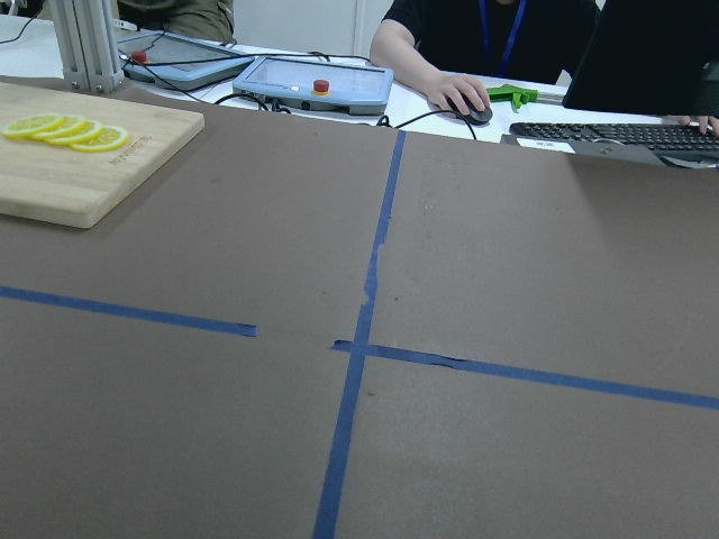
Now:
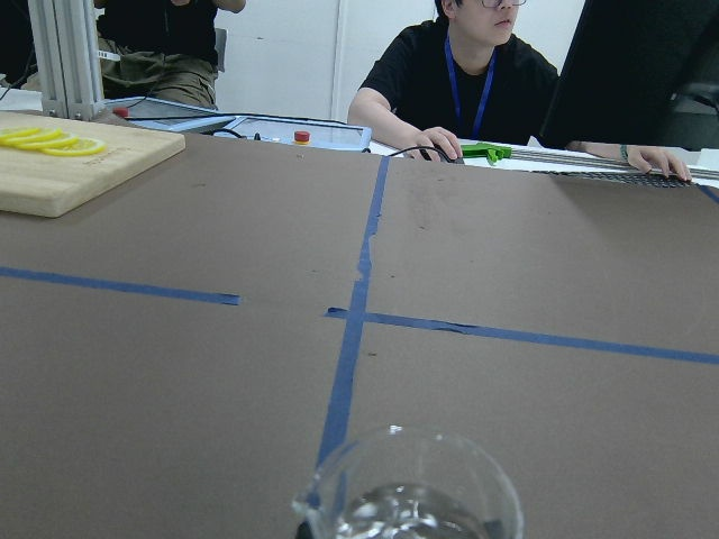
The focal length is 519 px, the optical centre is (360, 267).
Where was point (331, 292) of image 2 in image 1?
[339, 319]
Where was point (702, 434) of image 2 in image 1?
[650, 483]
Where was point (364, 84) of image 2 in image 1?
[387, 16]
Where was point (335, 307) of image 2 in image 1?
[341, 338]
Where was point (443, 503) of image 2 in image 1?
out of view
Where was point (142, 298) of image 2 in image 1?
[171, 329]
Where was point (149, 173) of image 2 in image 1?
[171, 164]
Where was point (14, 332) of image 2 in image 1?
[65, 371]
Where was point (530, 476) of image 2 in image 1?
[492, 527]
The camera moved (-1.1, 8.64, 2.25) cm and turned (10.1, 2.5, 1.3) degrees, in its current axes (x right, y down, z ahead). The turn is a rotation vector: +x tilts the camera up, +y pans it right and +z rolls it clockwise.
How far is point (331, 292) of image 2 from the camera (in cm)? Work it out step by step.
Same point in image 1: (339, 319)
Lens distortion: small
Corrected for the turn = (339, 319) rotated by (-10.1, -2.5, -1.3) degrees = (317, 415)
Parallax in y = 415 - 292 = 123 px
Pixels from centre = 415 - 267 = 148 px
Depth = (focal length * move down - pixels from centre * move ahead) / parallax = (519 * 8.64 - 148 * 2.25) / 123 = (4484.16 - 333) / 123 = 4151.16 / 123 = 33.7 cm
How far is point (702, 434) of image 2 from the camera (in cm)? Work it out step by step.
Same point in image 1: (650, 483)
Lens distortion: small
Corrected for the turn = (650, 483) rotated by (-10.1, -2.5, -1.3) degrees = (653, 586)
Parallax in y = 586 - 434 = 152 px
Pixels from centre = 586 - 267 = 319 px
Depth = (focal length * move down - pixels from centre * move ahead) / parallax = (519 * 8.64 - 319 * 2.25) / 152 = (4484.16 - 717.75) / 152 = 3766.41 / 152 = 24.8 cm
